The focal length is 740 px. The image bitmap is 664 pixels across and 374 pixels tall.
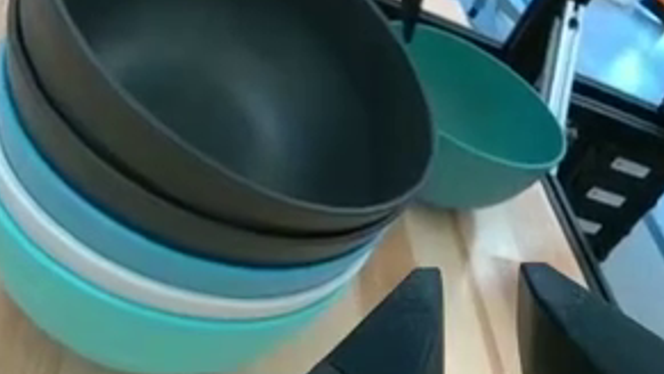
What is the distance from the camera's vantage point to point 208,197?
202 millimetres

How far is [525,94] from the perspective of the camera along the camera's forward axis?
0.516 metres

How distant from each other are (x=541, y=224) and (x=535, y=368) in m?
0.457

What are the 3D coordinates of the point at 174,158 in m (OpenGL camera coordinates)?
(-0.040, 0.007, -0.194)

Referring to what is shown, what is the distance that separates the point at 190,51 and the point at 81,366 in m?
0.131

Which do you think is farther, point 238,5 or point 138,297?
point 238,5

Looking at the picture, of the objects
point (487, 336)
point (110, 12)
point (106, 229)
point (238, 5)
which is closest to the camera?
point (106, 229)

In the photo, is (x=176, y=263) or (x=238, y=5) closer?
(x=176, y=263)

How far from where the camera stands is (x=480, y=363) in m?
0.392

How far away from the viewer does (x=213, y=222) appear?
20.9cm

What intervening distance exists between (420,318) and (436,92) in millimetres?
460

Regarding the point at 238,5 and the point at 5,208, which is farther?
the point at 238,5

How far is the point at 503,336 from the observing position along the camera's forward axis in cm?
41.9

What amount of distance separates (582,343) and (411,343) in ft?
0.059

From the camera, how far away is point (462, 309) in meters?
0.420

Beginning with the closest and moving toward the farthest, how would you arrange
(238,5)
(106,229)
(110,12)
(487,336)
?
(106,229) → (110,12) → (238,5) → (487,336)

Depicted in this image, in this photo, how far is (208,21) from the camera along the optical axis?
0.998ft

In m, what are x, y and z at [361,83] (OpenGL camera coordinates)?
(0.013, 0.043, -0.302)

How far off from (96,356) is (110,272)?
4.6 cm

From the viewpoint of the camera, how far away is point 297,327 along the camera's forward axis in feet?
0.857

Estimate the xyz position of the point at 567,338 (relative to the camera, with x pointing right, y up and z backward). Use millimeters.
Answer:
(25, -16, -78)

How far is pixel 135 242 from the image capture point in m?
0.213

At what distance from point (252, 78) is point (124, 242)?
0.388 ft
